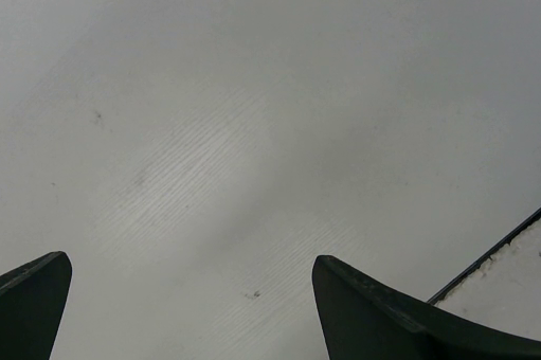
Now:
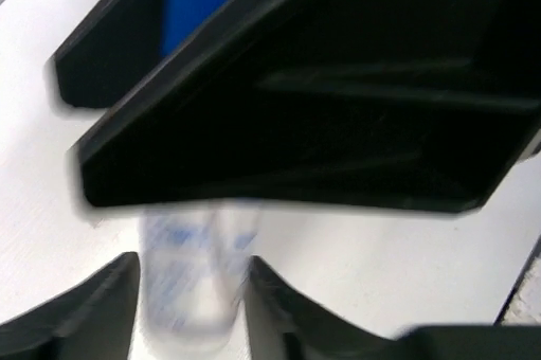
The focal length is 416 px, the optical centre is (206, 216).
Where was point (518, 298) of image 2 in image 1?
out of view
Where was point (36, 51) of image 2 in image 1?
out of view
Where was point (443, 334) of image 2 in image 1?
on the gripper
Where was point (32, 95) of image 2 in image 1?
out of view
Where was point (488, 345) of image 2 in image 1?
on the gripper
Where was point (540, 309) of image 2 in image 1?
out of view
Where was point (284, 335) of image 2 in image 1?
on the gripper
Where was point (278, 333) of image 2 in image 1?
on the gripper
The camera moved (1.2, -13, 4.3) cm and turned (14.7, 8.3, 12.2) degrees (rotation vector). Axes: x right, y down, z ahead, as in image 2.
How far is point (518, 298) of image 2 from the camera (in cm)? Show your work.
Match in image 1: out of view, so can't triangulate
Estimated depth ≈ 48.8 cm
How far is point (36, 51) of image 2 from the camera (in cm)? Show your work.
Match in image 1: out of view, so can't triangulate
Estimated depth ≈ 48.7 cm
